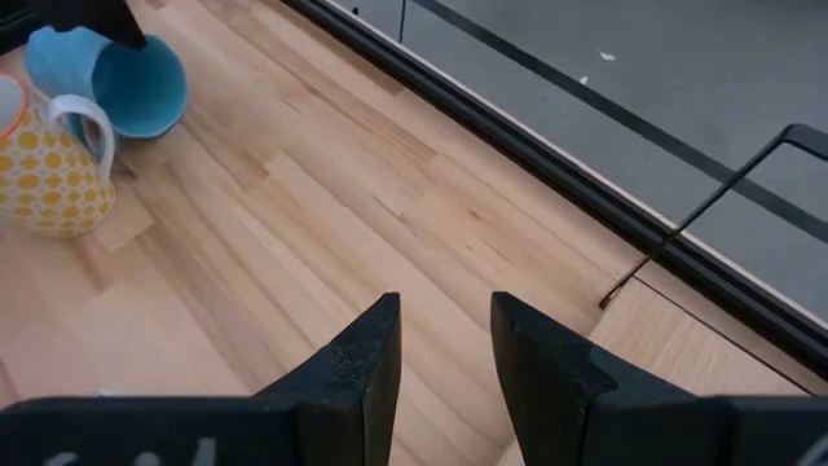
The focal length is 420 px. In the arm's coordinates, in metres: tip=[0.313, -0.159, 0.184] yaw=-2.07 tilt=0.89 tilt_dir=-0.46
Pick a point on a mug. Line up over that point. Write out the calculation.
Mug: pixel (56, 185)
Going straight down, the gripper lands at: (442, 412)
Error right in the picture ≈ -0.267 m
Error up in the picture ≈ 0.138 m
Picture right, in the arm's axes = (cos(yaw), sin(yaw)) = (cos(-2.07), sin(-2.07)) = (-0.479, -0.878)
Picture up, in the arm's axes = (-sin(yaw), cos(yaw)) = (0.878, -0.479)
Move = error right × picture right + error up × picture up = -0.267 × (-0.479, -0.878) + 0.138 × (0.878, -0.479) = (0.249, 0.168) m
New position = tip + move = (0.313, -0.159) + (0.249, 0.168) = (0.562, 0.009) m
Distance to move = √(0.249² + 0.168²) = 0.300 m
Lined up already (within 0.02 m)? 0.300 ≥ 0.02, so no
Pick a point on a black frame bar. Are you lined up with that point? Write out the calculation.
Black frame bar: pixel (729, 289)
Going straight down, the gripper lands at: (442, 412)
Error right in the picture ≈ 0.205 m
Error up in the picture ≈ 0.079 m
Picture right, in the arm's axes = (cos(yaw), sin(yaw)) = (cos(-2.07), sin(-2.07)) = (-0.479, -0.878)
Picture up, in the arm's axes = (-sin(yaw), cos(yaw)) = (0.878, -0.479)
Move = error right × picture right + error up × picture up = 0.205 × (-0.479, -0.878) + 0.079 × (0.878, -0.479) = (-0.029, -0.218) m
New position = tip + move = (0.313, -0.159) + (-0.029, -0.218) = (0.284, -0.377) m
Distance to move = √((-0.029)² + (-0.218)²) = 0.220 m
Lined up (within 0.02 m)? 0.220 ≥ 0.02, so no
